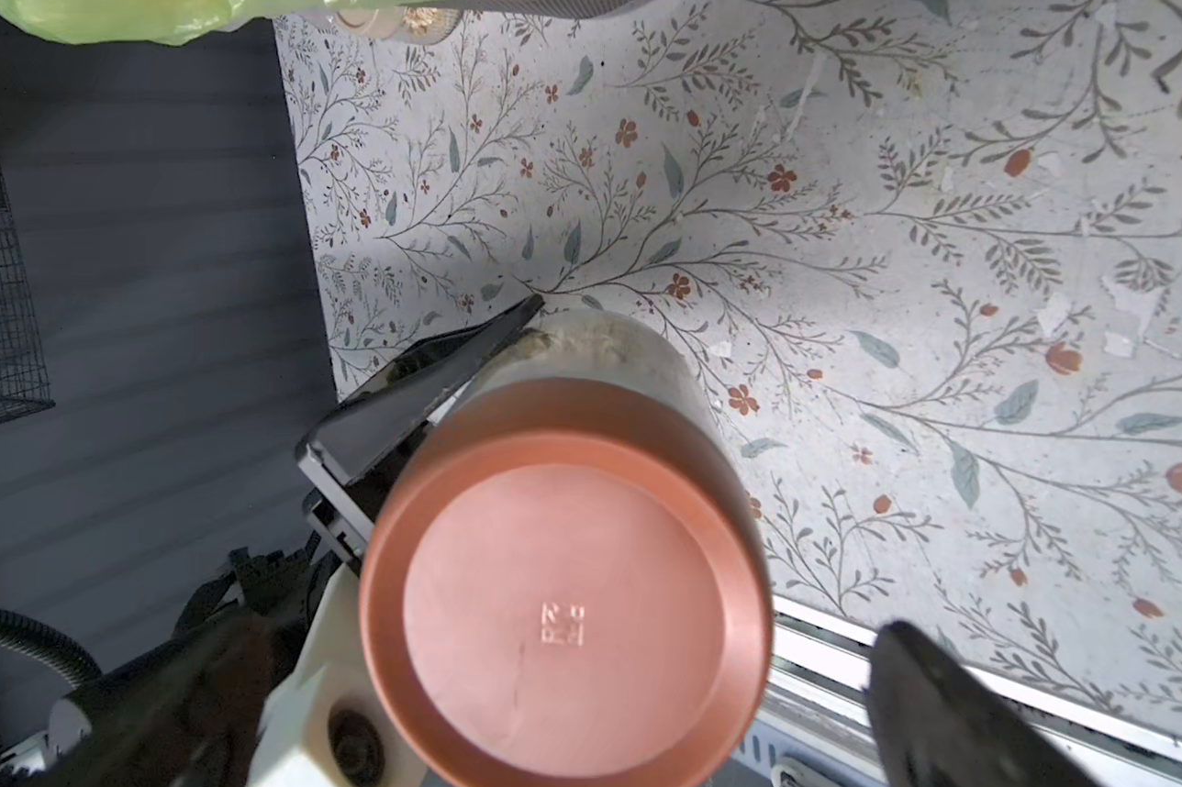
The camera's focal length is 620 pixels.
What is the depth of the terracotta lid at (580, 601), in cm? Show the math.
Physical span ≈ 7.6 cm
Edges: (362, 601), (768, 601)
Span in the image = 768 − 362 = 406 px
Distance from the camera = focal length × physical span / span in the image = 620 × 7.6 / 406 = 11.6 cm
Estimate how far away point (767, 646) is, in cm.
11.1
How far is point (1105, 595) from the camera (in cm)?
27.0
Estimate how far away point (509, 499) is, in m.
0.113
